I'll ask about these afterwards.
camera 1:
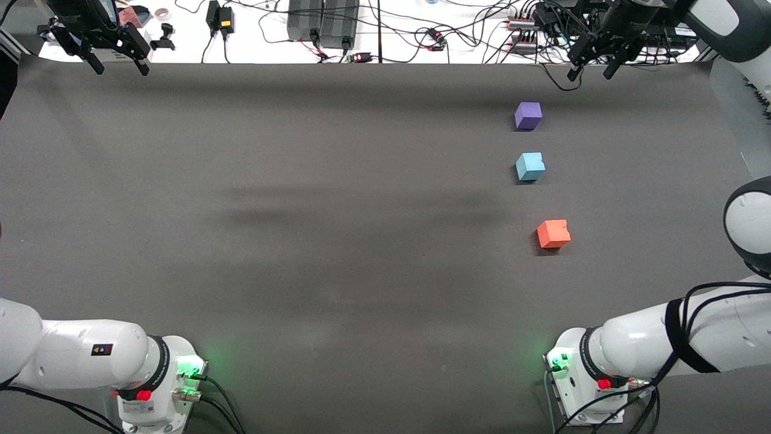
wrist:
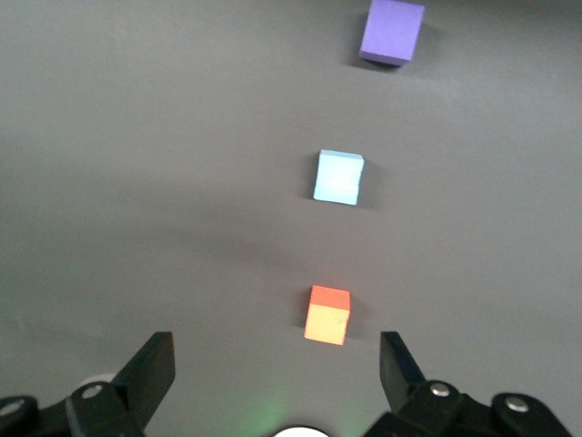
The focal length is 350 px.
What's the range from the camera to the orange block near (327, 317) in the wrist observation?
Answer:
21.1 inches
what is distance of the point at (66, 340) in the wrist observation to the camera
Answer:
27.0 inches
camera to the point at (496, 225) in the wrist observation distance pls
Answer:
20.7 inches
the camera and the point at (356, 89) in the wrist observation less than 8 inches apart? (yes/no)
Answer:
no
